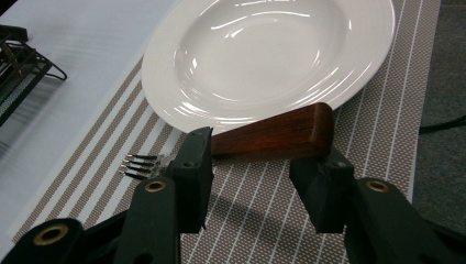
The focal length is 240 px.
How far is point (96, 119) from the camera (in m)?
0.266
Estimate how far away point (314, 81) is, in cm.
17.6
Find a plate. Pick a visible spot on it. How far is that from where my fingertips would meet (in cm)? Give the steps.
Where the fingertips would meet: at (251, 150), depth ≈ 11.2 cm
Plate: at (246, 59), depth ≈ 22.6 cm
Ahead = object depth − fingertip depth = 22.6 − 11.2 = 11.4 cm
Right of the fingertips ≈ 0.5 cm
Down from the fingertips ≈ -7.7 cm
Straight-line distance = √(ahead² + right² + down²) = √(11.4² + 0.5² + (-7.7)²) = 13.8 cm
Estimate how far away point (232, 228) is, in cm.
16.6
